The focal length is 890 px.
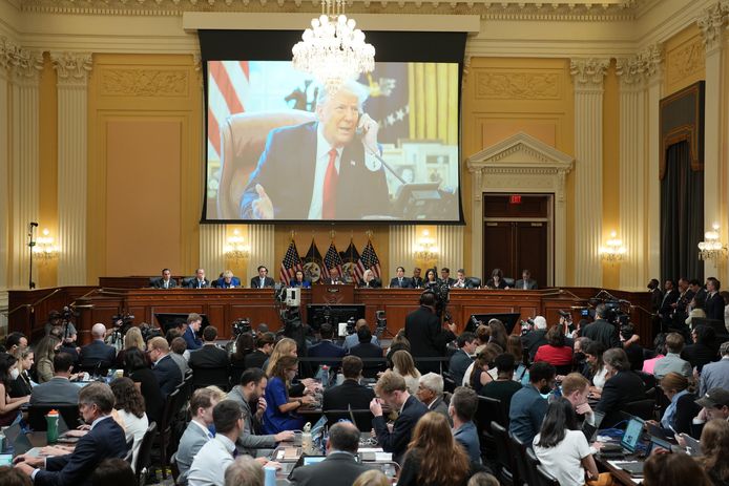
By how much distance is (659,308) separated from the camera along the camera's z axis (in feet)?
61.1

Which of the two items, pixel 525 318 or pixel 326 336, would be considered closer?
pixel 326 336

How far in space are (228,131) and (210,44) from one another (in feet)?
7.02

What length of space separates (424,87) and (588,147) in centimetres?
431

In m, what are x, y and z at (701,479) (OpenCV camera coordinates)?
(1.53, 1.07, 4.05)

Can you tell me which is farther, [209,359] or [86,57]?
[86,57]

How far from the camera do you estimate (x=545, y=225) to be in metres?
22.4

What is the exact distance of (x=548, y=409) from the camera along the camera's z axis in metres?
6.16

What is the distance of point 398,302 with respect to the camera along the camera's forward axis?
18938 millimetres

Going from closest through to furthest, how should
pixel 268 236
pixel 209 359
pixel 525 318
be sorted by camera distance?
1. pixel 209 359
2. pixel 525 318
3. pixel 268 236

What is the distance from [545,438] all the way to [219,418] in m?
2.21

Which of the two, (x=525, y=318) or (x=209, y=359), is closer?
(x=209, y=359)

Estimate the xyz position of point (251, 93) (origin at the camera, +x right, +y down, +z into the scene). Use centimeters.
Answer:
(-270, -357, 2139)

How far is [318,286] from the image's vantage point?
18.5 metres

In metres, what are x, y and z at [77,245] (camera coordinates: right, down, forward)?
(-6.94, 0.05, 21.58)

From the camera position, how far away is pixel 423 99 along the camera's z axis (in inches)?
850

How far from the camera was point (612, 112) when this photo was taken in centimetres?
2202

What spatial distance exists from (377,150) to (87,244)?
7389 mm

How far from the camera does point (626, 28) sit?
2181 centimetres

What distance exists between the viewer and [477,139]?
2200cm

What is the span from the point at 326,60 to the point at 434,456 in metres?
11.2

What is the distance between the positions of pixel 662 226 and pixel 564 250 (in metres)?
2.62

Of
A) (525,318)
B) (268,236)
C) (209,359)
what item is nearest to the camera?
(209,359)
